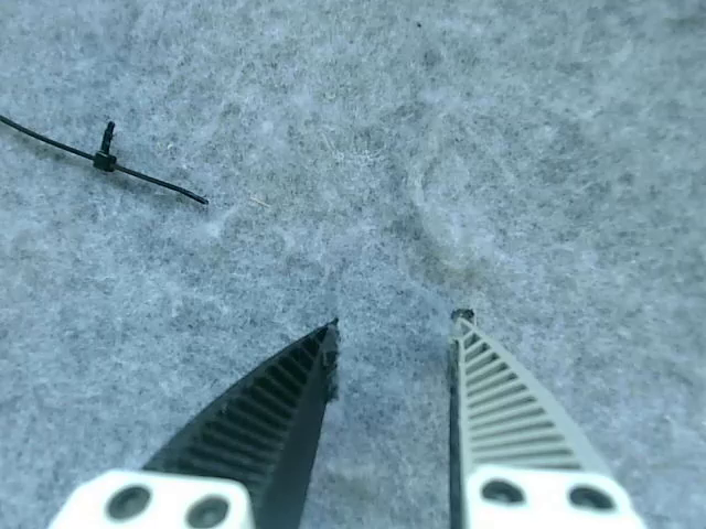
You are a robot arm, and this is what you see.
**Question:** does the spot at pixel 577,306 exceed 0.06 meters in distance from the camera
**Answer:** yes

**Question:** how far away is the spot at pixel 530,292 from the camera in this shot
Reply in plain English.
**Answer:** It's 0.145 meters away.

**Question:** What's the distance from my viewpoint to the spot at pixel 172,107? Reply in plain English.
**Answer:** About 0.164 meters from the camera.

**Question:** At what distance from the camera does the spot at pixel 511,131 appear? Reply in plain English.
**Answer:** 0.149 meters or so.

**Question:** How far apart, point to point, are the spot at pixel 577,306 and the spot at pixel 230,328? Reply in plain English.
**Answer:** They're about 0.103 meters apart.

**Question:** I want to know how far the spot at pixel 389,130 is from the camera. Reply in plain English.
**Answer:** About 0.152 meters from the camera.

